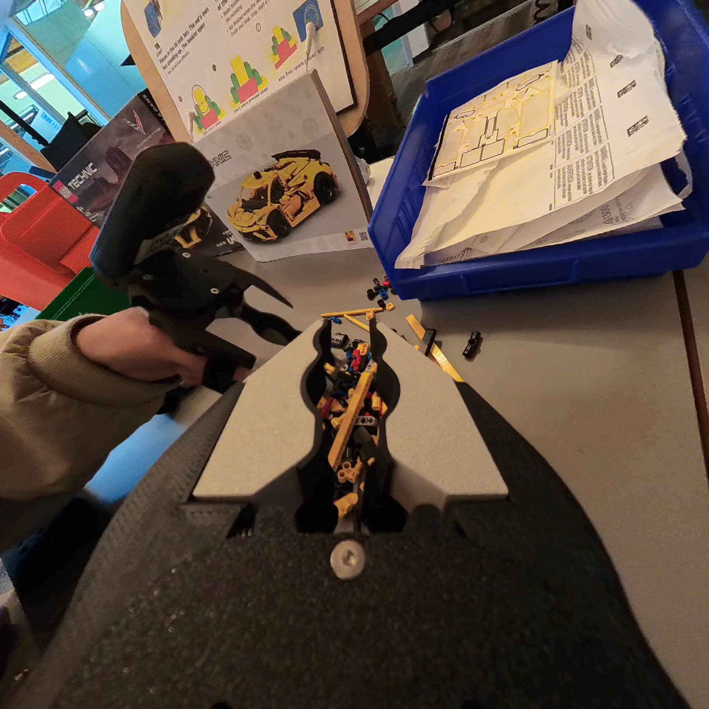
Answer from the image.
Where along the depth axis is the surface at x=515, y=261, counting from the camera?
About 0.223 metres.

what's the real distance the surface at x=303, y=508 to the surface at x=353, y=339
Somewhere around 0.174 metres.

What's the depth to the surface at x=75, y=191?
The depth is 0.623 metres.

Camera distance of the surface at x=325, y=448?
Its depth is about 0.259 metres.

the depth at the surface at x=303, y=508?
0.247 metres.

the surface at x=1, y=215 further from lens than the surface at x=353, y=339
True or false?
true

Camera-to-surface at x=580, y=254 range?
The camera is 0.202 metres from the surface at x=580, y=254.

